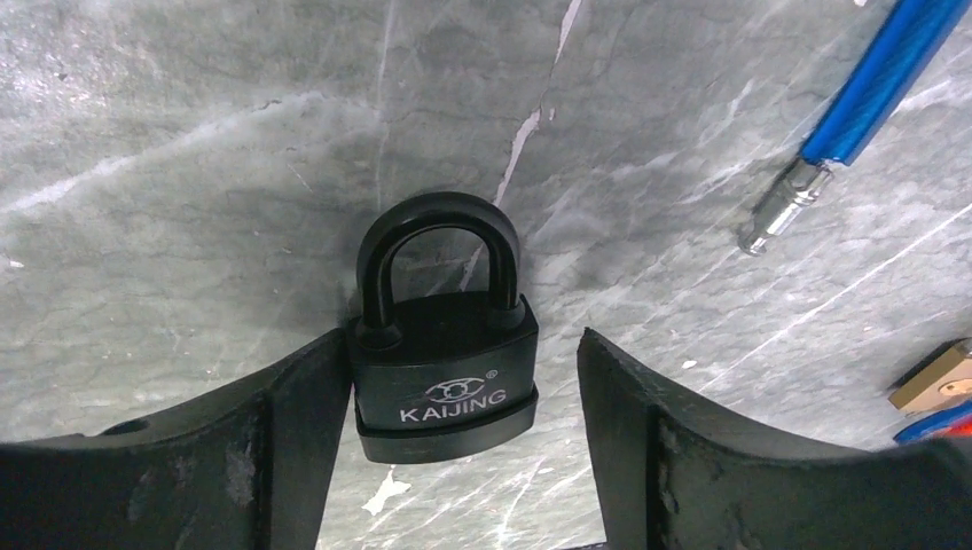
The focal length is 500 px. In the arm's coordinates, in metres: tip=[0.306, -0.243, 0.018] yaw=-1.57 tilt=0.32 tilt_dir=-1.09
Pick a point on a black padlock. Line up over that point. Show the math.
Black padlock: at (444, 346)
Going straight down, the gripper lands at: (464, 336)
Error right in the image ≈ -0.008 m
Error up in the image ≈ 0.010 m (measured in the arm's xy plane; from this camera angle, the point appears below the landing spot)
Image right, in the arm's axes = (cos(yaw), sin(yaw)) = (cos(-1.57), sin(-1.57)) = (0.001, -1.000)
Image up, in the arm's axes = (-sin(yaw), cos(yaw)) = (1.000, 0.001)
Move = error right · image right + error up · image up = -0.008 · (0.001, -1.000) + 0.010 · (1.000, 0.001) = (0.010, 0.008) m
New position = tip + move = (0.306, -0.243) + (0.010, 0.008) = (0.316, -0.235) m
Distance to move = √(0.010² + 0.008²) = 0.013 m
Lined up before moving (within 0.02 m)? 0.013 < 0.02, so yes
